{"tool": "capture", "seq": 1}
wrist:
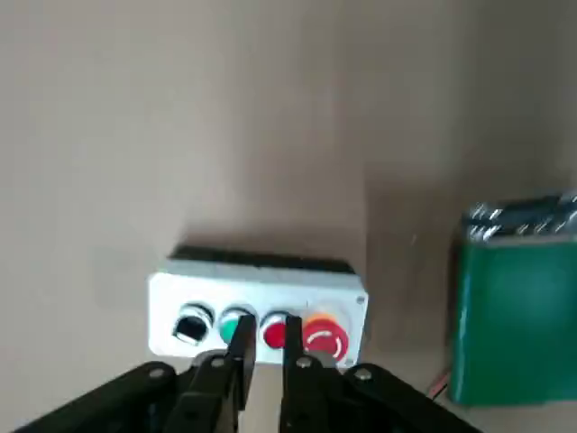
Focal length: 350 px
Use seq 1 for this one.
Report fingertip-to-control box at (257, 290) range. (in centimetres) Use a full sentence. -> From the fingertips, the distance to the control box at (257, 290) comes to 11.7 cm.
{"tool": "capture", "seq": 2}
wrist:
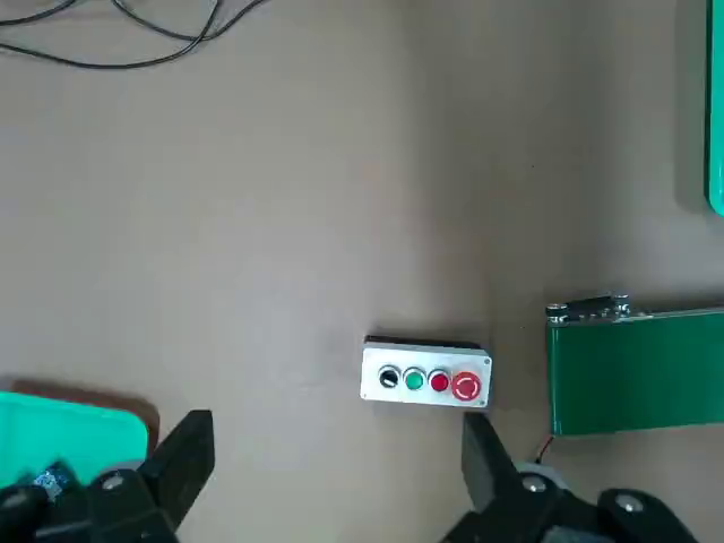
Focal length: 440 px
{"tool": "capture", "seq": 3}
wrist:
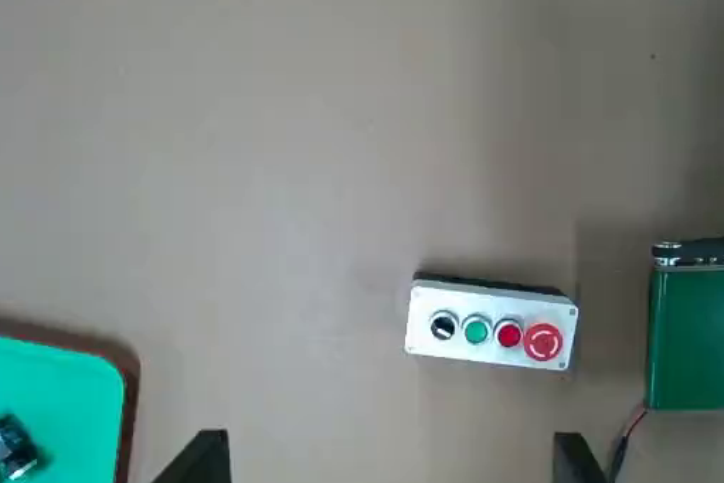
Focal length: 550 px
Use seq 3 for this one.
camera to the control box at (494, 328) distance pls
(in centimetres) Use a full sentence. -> The camera is separated from the control box at (494, 328) by 55.4 cm.
